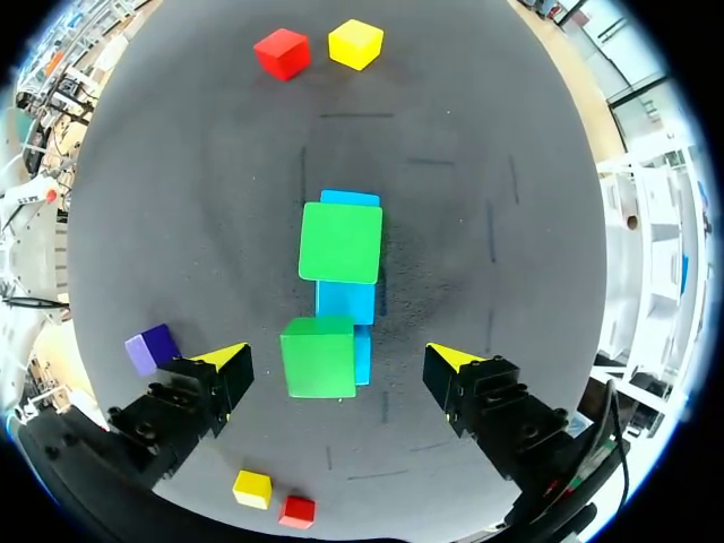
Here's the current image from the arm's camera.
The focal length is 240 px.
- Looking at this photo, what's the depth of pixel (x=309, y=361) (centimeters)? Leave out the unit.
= 8.8
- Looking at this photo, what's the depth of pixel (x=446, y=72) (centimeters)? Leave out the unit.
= 14.1
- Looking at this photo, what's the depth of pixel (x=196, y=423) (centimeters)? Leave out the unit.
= 4.9
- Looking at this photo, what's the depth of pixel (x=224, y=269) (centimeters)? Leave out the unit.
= 14.4
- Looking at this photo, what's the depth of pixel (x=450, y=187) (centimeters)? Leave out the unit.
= 14.5
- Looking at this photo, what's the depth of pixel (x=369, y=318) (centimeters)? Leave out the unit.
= 11.6
